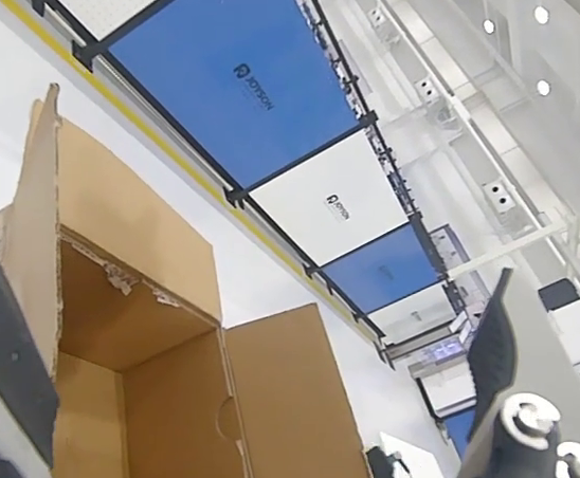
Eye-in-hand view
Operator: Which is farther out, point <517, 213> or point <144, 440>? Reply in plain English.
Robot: Point <517, 213> sits farther back.
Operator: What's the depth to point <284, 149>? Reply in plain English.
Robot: Its depth is about 358.2 cm.
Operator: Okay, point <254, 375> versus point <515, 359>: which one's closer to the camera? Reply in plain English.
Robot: Point <515, 359> is closest.
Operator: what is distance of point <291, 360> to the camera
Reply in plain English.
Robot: Looks like 56.5 cm.
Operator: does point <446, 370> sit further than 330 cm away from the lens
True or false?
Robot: true
